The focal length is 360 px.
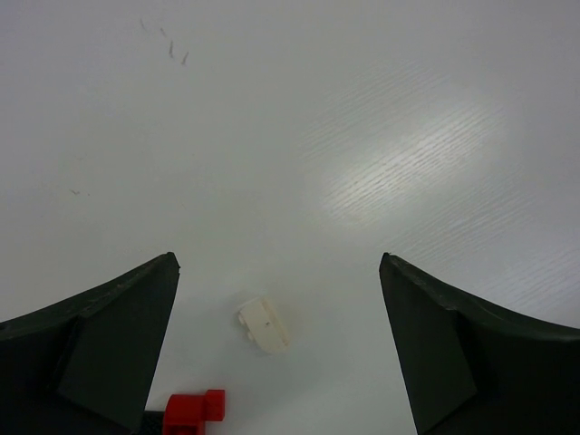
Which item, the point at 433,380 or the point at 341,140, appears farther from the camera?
the point at 341,140

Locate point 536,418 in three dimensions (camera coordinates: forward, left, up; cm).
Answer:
(6.0, -4.2, -3.4)

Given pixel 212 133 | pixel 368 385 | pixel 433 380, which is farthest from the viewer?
pixel 212 133

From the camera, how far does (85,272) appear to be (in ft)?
1.099

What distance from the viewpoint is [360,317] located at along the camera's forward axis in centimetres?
32.1

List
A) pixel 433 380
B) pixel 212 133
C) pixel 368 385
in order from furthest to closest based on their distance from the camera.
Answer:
pixel 212 133 > pixel 368 385 > pixel 433 380

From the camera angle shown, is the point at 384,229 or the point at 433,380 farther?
the point at 384,229

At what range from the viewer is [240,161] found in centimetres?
33.6

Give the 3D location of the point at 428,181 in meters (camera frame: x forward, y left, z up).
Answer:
(0.327, -0.125, 0.034)

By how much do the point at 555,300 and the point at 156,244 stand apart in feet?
1.206

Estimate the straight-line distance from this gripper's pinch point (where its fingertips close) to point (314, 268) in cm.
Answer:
18.1

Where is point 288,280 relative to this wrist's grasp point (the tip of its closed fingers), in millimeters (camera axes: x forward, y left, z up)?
(177, -2, -39)

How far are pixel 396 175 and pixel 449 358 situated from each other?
0.261 meters

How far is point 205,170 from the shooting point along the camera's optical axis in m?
0.337

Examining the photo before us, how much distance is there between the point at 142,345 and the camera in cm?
11.5

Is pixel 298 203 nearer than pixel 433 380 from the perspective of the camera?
No

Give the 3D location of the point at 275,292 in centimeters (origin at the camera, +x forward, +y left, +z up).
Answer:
(32.6, 1.7, -6.8)

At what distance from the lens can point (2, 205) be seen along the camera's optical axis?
0.343 m

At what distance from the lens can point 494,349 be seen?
2.63 inches

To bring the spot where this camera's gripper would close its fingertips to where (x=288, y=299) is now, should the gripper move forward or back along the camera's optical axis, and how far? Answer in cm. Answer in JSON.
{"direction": "forward", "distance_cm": 17.6}

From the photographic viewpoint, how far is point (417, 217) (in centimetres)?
32.6

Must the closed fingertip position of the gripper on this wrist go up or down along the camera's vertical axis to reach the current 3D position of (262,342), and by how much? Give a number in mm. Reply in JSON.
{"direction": "down", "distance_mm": 84}

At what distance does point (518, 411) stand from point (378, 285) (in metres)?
0.263

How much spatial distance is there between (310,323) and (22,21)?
16.28 inches

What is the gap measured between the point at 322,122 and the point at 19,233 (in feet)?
1.019

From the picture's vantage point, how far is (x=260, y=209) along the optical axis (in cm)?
33.2

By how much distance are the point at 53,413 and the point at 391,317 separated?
0.107 metres
